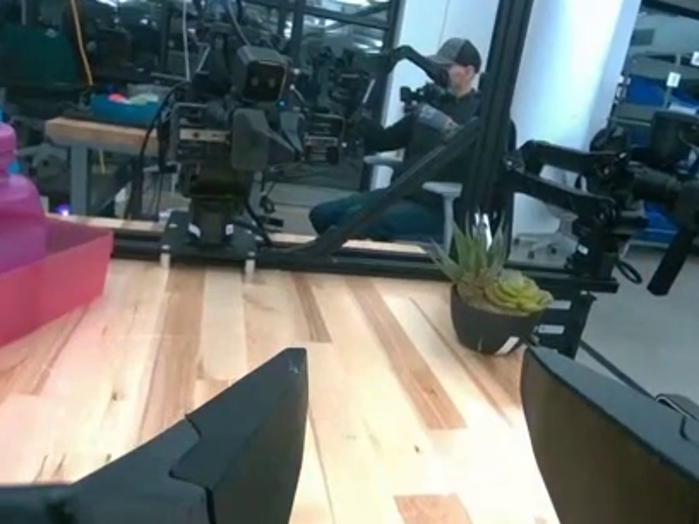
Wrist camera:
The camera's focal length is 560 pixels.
**Measure how much further back the spot at pixel (631, 76) is relative to the spot at pixel (158, 348). (in centimeters) Write numbers in words.**
Three hundred eighty-one centimetres.

**Say whether the spot at pixel (650, 386) sits closer to the lens than the spot at pixel (177, 214) does.**
No.

**What's the camera's distance to the spot at pixel (646, 43)? (in centimeters) Write numbers in words.**
Four hundred twenty-nine centimetres.

**dist the spot at pixel (177, 214) to the spot at pixel (684, 52)? (in centimeters) Write numbers in words.**
Four hundred eighty-five centimetres.

**I want the one farther from the camera, the spot at pixel (249, 107) or the spot at pixel (684, 52).**
The spot at pixel (684, 52).

**If I drew a straight line from the spot at pixel (158, 348) to the spot at pixel (646, 43), how long would it be? (in centimeters) Write numbers in words.**
Four hundred eighty-nine centimetres.

